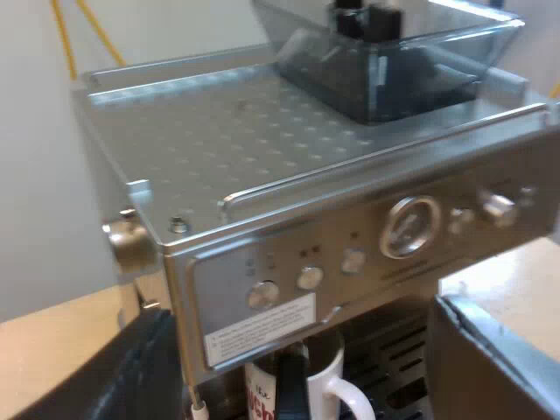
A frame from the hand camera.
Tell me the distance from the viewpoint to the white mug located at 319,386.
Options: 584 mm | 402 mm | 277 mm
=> 402 mm
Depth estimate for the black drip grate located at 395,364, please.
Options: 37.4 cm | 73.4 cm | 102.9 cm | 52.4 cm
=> 52.4 cm
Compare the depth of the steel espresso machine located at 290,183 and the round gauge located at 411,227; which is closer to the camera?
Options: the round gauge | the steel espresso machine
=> the steel espresso machine
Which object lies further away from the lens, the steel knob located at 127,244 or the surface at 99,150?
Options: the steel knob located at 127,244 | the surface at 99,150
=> the surface at 99,150
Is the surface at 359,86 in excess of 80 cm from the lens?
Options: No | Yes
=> No
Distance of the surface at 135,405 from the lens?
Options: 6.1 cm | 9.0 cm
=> 9.0 cm
